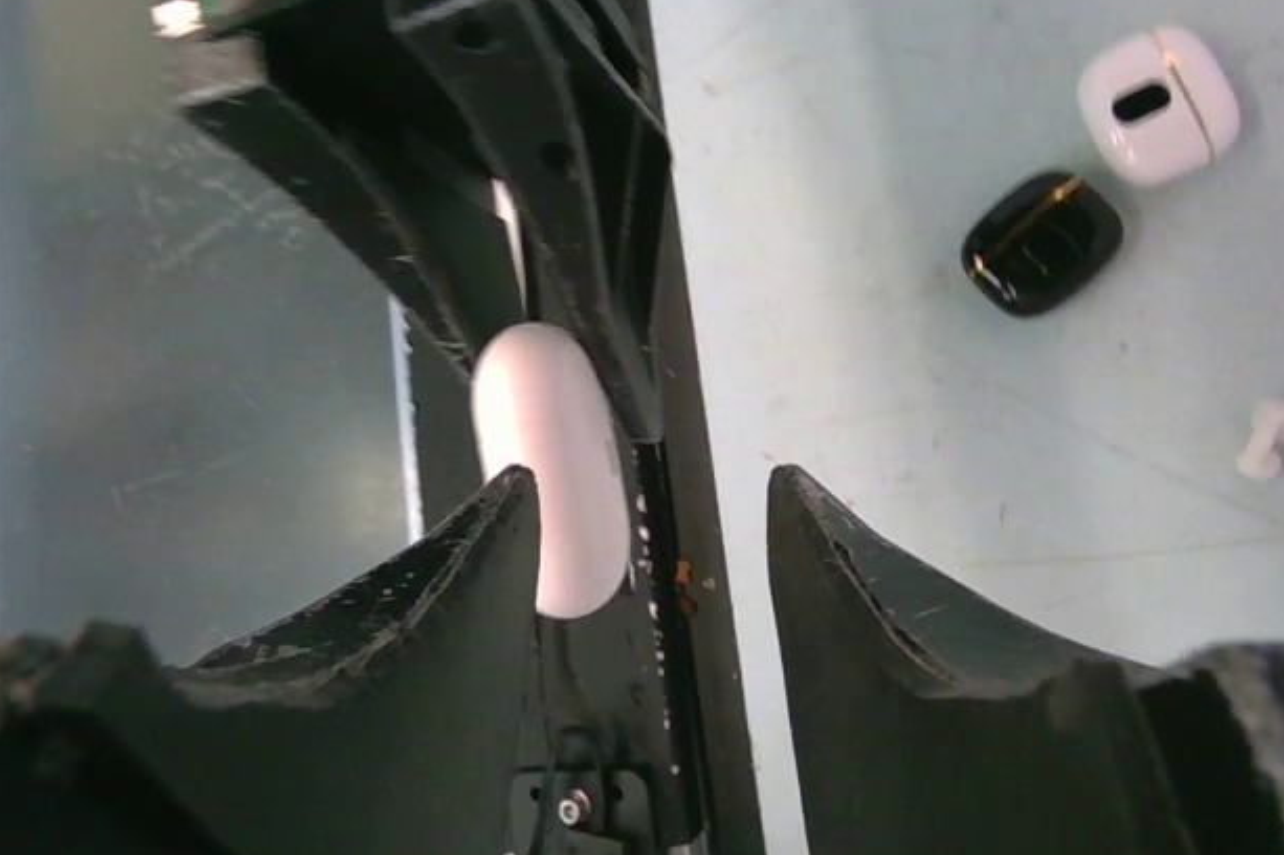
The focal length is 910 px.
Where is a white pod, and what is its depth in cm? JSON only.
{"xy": [539, 397], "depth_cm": 19.7}
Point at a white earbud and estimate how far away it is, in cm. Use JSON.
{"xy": [1278, 420], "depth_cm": 29.9}
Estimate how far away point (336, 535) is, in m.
0.470
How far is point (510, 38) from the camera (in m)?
0.153
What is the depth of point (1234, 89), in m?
0.327
